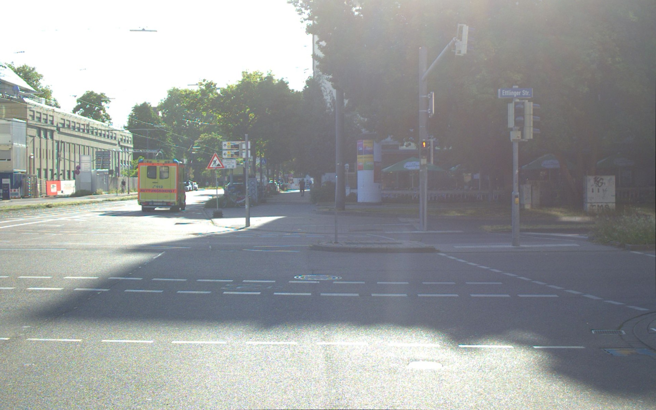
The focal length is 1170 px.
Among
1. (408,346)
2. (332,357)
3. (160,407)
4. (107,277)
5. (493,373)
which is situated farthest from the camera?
(107,277)

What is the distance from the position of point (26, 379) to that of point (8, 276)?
9577 millimetres

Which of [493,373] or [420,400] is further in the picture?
[493,373]

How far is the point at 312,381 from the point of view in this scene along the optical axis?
367 inches

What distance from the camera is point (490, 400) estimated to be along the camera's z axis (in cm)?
879

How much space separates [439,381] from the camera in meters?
9.56

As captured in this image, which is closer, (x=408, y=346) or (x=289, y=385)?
(x=289, y=385)

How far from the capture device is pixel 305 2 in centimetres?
5217

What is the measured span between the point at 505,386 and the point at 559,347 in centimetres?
242

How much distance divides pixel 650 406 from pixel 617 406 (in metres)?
0.24

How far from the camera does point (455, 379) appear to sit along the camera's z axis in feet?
31.6

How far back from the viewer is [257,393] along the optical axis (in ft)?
28.9

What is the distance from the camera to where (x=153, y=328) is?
1253cm

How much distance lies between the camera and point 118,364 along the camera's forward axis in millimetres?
10074

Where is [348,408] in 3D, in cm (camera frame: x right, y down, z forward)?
(16, 146, 826)

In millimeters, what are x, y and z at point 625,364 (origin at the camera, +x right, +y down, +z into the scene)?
(2722, 1479, 10639)

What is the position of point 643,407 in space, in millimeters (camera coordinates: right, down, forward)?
(2310, 1493, 8516)

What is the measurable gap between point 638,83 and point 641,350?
32.2 meters

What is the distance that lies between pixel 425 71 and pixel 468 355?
115 feet

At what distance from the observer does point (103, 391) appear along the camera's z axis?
29.0 feet

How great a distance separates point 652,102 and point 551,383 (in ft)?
116

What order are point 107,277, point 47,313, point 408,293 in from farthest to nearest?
point 107,277 → point 408,293 → point 47,313

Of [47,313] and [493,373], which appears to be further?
[47,313]
